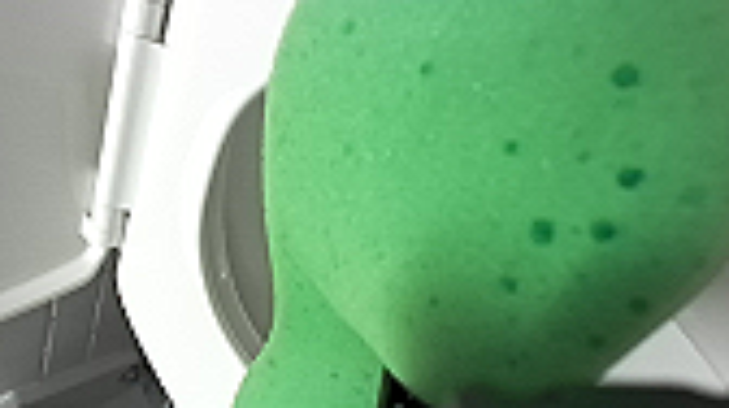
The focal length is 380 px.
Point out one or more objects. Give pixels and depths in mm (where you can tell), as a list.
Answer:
- sponge (488, 197)
- lid hinge (114, 141): 264 mm

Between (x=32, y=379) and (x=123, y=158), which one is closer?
(x=123, y=158)

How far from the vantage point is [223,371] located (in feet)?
0.894

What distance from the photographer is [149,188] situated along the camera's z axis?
27.2 centimetres

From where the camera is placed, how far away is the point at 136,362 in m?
0.866

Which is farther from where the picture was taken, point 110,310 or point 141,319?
point 110,310

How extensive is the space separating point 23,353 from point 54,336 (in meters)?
0.047

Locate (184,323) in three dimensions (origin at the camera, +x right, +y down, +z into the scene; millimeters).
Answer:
(-126, 86, 281)

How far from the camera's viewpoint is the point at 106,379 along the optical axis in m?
0.811

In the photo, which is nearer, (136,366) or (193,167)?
(193,167)

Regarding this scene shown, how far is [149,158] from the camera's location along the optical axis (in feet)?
0.871

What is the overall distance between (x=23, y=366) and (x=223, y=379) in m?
0.659

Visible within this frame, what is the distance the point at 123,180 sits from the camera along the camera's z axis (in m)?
0.275

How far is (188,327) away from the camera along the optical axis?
0.280m

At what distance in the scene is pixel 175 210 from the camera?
26.5 centimetres

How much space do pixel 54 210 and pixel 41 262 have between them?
47 mm

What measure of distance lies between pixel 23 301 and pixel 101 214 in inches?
3.65

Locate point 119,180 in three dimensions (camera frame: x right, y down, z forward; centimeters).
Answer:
(-17.1, -2.0, 27.4)
